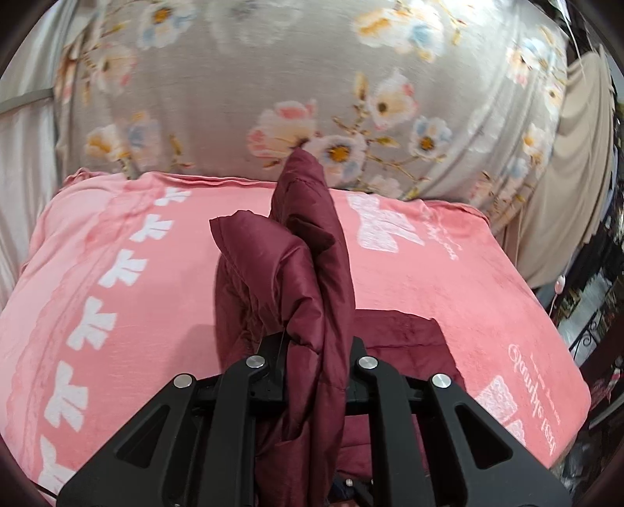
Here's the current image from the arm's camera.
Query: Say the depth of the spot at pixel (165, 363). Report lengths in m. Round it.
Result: 0.27
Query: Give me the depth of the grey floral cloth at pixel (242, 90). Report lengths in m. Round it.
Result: 0.46
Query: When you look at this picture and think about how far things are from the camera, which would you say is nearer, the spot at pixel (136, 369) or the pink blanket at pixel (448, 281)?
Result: spot at pixel (136, 369)
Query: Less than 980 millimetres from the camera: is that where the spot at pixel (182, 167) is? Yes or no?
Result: yes
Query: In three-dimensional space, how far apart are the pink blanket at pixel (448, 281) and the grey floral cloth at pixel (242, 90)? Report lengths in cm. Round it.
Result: 68
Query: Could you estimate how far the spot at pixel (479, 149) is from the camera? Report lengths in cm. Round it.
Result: 64
